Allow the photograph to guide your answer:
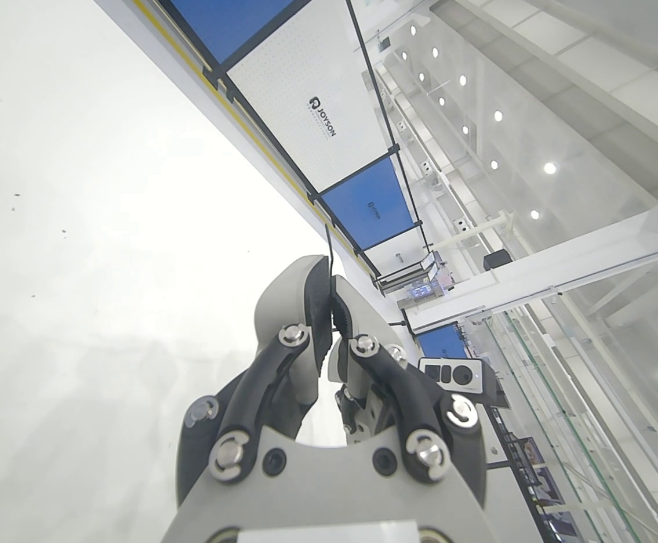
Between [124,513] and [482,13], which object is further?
[482,13]

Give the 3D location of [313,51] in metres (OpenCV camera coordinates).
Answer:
(-0.107, -1.567, 1.872)

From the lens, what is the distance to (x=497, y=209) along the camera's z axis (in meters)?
4.88

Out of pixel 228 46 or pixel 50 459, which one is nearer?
pixel 50 459

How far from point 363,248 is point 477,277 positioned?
173.6 centimetres

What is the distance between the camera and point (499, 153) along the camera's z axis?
4.63m

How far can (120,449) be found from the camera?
15.4 cm

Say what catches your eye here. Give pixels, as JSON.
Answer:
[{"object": "black zip tie", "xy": [329, 246]}]

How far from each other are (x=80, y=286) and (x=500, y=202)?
593.9cm

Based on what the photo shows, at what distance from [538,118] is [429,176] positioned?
184.4cm

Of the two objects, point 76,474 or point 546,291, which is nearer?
point 76,474

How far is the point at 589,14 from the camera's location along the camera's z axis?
9.672 ft

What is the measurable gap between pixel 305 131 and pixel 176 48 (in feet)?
3.35

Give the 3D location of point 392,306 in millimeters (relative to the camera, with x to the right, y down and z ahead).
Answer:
(1049, 571, 4220)

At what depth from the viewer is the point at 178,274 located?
0.805 feet

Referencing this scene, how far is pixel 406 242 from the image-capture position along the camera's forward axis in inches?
140.81

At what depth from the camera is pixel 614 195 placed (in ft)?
10.23

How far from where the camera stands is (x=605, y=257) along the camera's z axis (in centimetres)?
287.2
